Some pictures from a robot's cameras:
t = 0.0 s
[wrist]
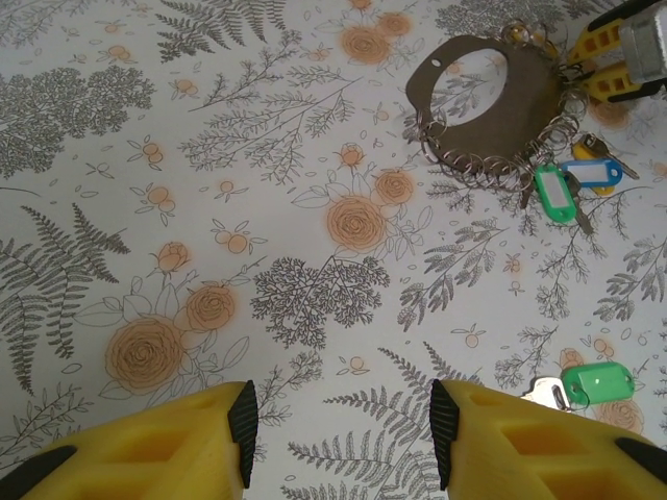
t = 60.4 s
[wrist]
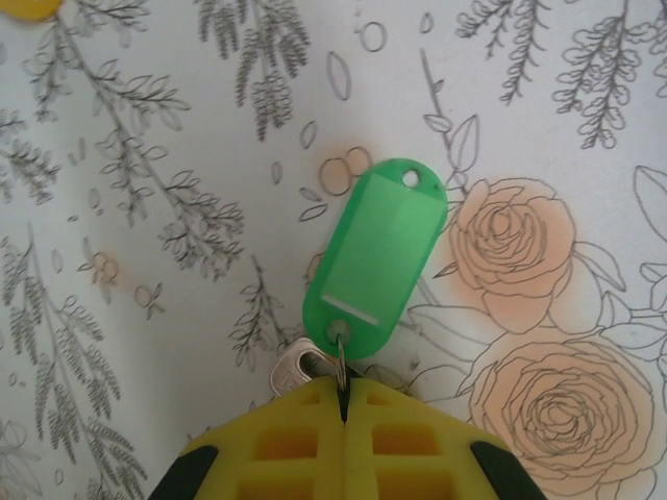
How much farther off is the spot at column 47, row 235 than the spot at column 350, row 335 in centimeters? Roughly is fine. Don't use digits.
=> two centimetres
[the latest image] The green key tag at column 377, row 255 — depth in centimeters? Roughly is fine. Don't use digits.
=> nine centimetres
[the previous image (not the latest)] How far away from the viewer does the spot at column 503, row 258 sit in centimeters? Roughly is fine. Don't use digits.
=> twenty-eight centimetres
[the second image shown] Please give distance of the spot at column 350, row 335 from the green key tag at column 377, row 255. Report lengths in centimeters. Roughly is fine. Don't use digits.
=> two centimetres
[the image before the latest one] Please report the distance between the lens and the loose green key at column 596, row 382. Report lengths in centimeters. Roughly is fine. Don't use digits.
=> twenty-five centimetres
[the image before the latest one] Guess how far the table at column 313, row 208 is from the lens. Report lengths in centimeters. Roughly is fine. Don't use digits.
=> twenty-seven centimetres
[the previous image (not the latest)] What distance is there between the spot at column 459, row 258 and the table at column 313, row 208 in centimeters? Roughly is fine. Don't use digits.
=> ten centimetres
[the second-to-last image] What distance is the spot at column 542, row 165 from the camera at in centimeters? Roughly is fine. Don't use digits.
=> thirty-two centimetres
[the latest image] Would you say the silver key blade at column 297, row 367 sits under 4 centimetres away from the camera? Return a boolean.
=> false
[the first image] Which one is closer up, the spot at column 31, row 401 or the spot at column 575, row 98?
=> the spot at column 31, row 401
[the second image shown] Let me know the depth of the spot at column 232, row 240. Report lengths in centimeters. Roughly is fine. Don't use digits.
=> eleven centimetres
